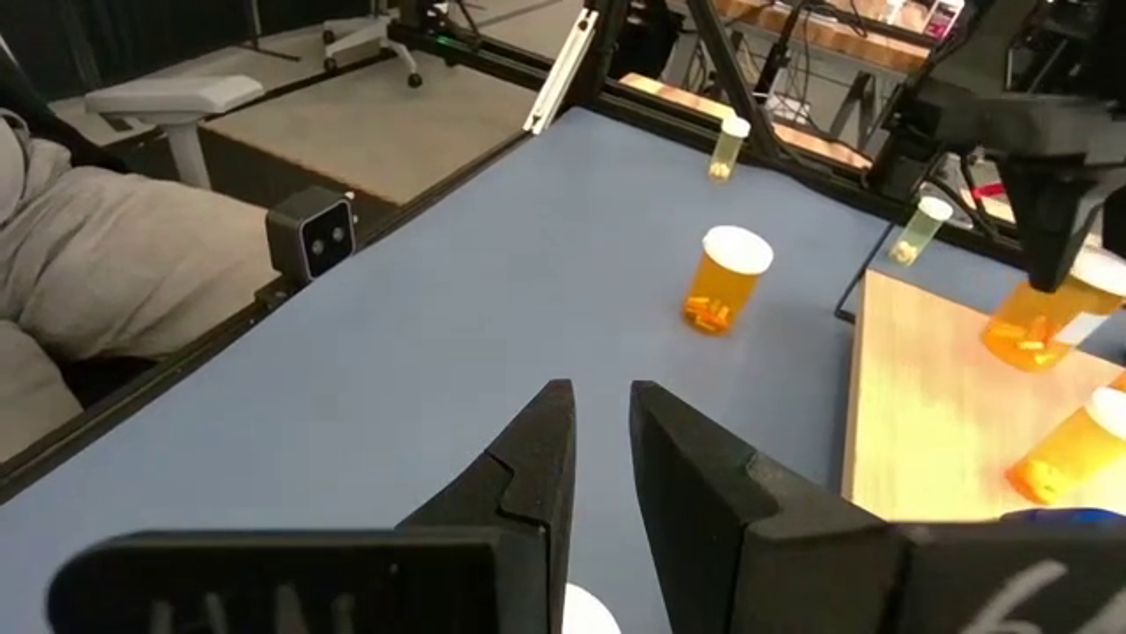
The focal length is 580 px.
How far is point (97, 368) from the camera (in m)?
0.545
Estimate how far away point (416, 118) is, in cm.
240.7
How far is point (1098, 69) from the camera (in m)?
0.273
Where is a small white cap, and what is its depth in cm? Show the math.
Pixel: (741, 252)
Endpoints: (708, 234), (769, 265)
Size in the image = √((769 - 708)² + (265 - 234)²) = 68 px
Actual size ≈ 4.4 cm
Distance from the camera = focal length × actual size / size in the image = 580 × 4.4 / 68 = 37.5 cm
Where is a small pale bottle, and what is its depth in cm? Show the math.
Pixel: (736, 129)
Endpoints: (714, 178), (739, 118)
Size in the image = √((739 - 714)² + (178 - 118)²) = 65 px
Actual size ≈ 6.3 cm
Distance from the camera = focal length × actual size / size in the image = 580 × 6.3 / 65 = 56.2 cm
